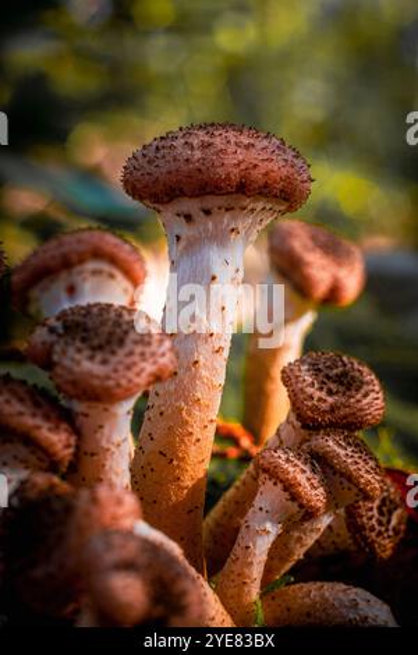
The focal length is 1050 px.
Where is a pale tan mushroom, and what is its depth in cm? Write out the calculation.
Position in the image: (211, 258)
Edge pixels: (169, 534), (227, 124)
Span in the image = √((227 - 169)² + (534 - 124)²) = 414 px
Physical span ≈ 9.1 cm
Distance = focal length × physical span / span in the image = 1050 × 9.1 / 414 = 23.1 cm
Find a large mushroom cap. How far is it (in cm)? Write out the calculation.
Position in the image: (218, 166)
Edge pixels: (126, 165), (308, 167)
Span in the image = √((308 - 126)² + (167 - 165)²) = 182 px
Physical span ≈ 3.7 cm
Distance = focal length × physical span / span in the image = 1050 × 3.7 / 182 = 21.3 cm
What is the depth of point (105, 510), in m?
0.189
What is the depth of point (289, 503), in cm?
22.4
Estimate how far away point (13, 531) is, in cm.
19.6
